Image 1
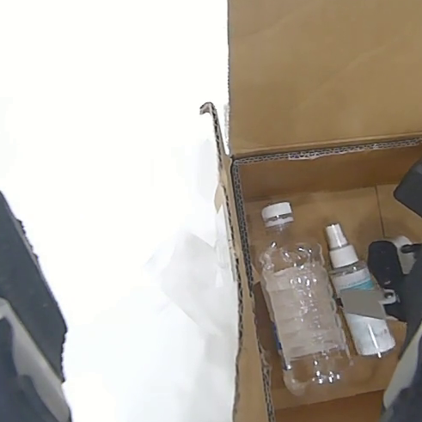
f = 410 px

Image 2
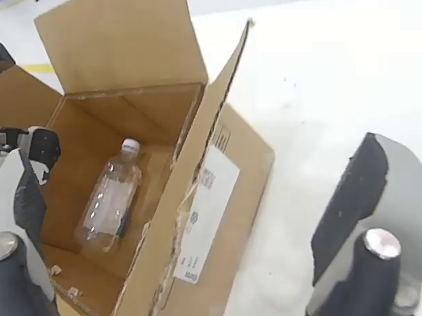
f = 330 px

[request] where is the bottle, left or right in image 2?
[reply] left
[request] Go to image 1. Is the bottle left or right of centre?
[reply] right
